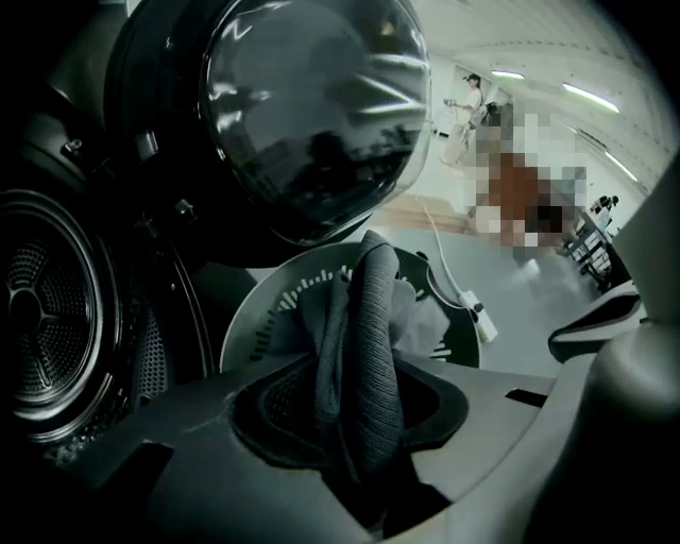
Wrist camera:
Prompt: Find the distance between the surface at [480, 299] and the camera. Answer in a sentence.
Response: Measured from the camera, the surface at [480, 299] is 0.516 meters away.

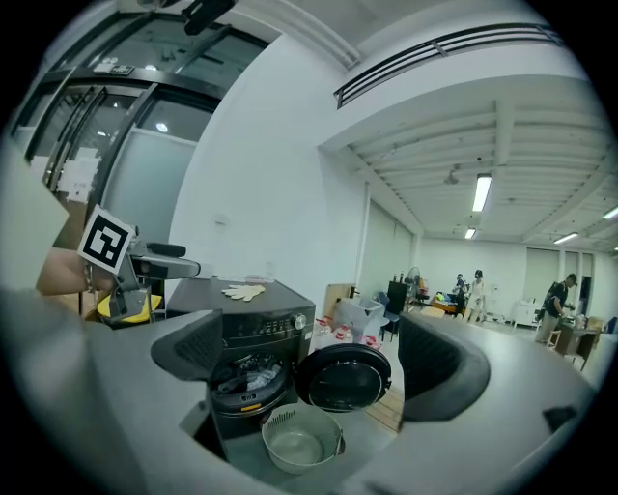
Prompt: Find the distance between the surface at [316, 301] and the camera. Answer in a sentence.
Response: Measured from the camera, the surface at [316, 301] is 1.778 meters away.

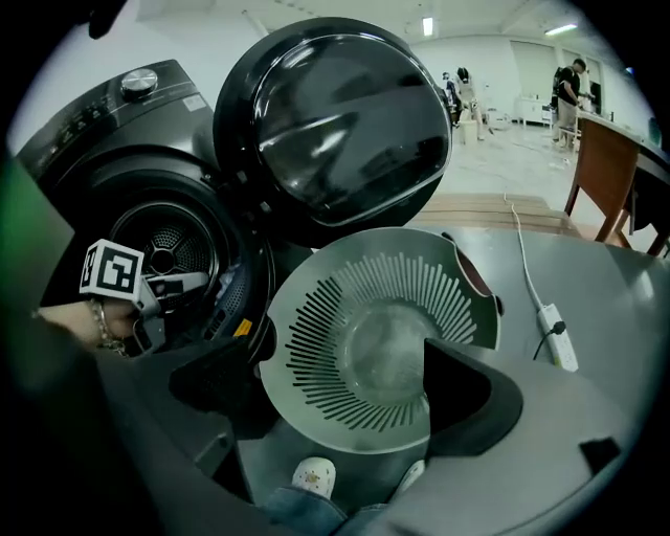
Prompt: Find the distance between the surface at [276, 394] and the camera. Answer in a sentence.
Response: Measured from the camera, the surface at [276, 394] is 0.181 meters away.

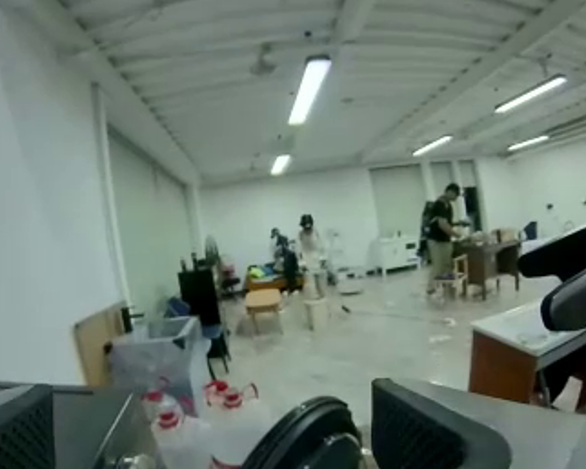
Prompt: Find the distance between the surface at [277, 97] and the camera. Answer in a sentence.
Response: Measured from the camera, the surface at [277, 97] is 3.191 meters away.

